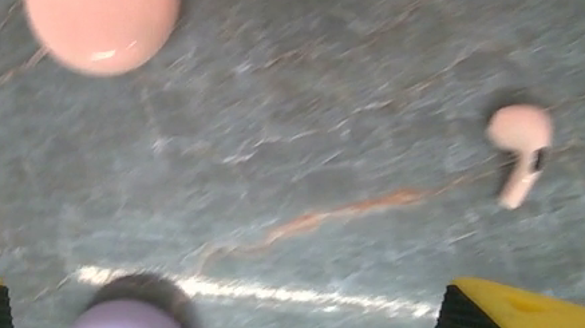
If the robot's rightward approach in the camera view was meant to end in line with the pink earbud at pixel (521, 138), which error did it make, overshot or stopped short?
stopped short
Measuring x from the photo's centre, increasing to the right, is the pink earbud at pixel (521, 138)'s horizontal error positive or negative?
positive
